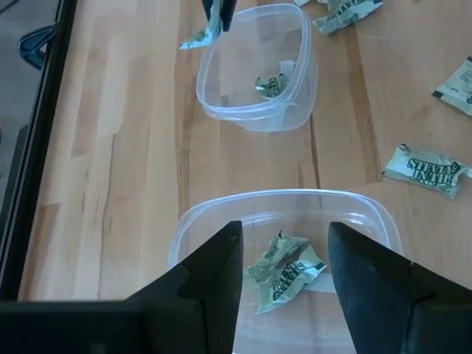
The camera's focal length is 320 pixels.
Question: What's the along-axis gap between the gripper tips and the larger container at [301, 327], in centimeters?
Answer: 6.8 centimeters

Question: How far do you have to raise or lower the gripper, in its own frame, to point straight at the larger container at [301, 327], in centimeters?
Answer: down by 10.8 centimeters

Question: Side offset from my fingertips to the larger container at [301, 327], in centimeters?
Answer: right by 1.9 centimeters

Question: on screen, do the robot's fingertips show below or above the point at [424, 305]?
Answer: above

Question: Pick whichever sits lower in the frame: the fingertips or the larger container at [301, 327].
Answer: the larger container at [301, 327]

